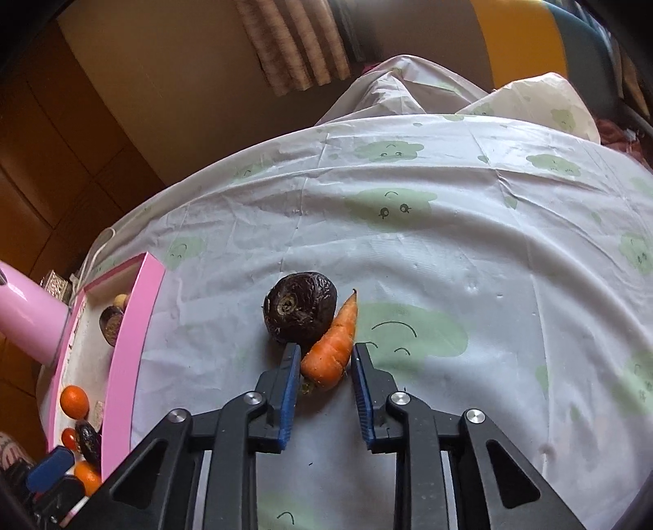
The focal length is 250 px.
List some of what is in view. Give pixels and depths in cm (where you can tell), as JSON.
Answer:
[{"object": "pink cylinder", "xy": [29, 314]}, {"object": "carrot", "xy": [333, 347], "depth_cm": 11.5}, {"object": "dark round fruit", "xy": [300, 308], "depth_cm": 13.0}]

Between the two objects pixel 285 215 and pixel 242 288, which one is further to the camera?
pixel 285 215

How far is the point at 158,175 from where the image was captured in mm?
1332

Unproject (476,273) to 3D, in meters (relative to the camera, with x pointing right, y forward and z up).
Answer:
(0.090, 0.129, 0.007)

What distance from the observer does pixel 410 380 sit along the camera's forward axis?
11.3 cm

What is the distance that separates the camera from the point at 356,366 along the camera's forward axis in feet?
0.334

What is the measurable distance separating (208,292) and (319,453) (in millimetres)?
149

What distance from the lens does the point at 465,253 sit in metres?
0.137

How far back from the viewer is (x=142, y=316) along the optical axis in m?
0.188

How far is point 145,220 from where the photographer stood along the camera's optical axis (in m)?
0.321

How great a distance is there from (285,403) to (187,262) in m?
0.201

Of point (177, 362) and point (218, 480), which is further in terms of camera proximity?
point (177, 362)

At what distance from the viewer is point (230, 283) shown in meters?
0.187

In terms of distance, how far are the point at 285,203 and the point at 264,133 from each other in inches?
42.94

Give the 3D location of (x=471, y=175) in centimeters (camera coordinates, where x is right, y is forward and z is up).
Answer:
(12.2, 16.8, 9.2)

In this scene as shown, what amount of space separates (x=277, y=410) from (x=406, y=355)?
7.4cm

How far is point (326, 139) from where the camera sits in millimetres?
263

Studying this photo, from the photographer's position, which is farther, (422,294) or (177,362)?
(177,362)
